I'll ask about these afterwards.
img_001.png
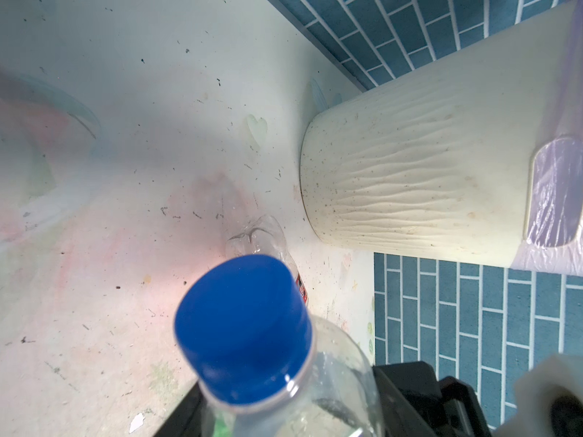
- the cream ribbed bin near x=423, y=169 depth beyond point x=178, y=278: 1.7 inches
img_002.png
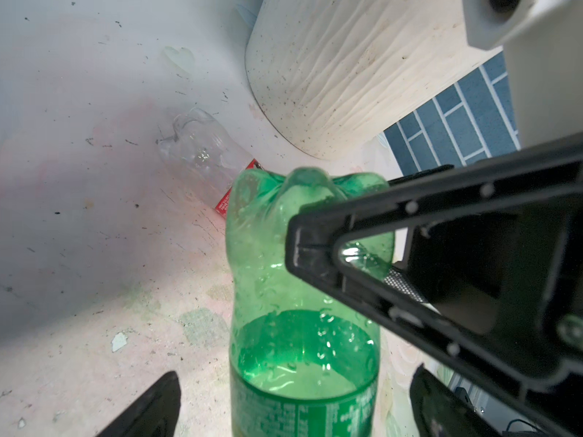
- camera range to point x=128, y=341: 7.4 inches
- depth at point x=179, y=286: 8.7 inches
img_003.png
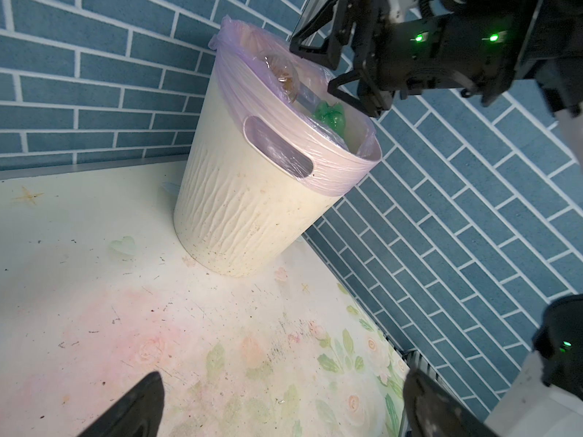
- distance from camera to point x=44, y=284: 11.5 inches
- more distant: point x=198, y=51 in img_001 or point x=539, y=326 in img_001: point x=539, y=326 in img_001
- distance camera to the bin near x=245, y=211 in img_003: 13.5 inches
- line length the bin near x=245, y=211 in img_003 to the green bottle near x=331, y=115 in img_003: 9.3 inches
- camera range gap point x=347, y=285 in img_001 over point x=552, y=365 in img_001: 16.0 inches
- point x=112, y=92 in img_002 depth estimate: 9.7 inches
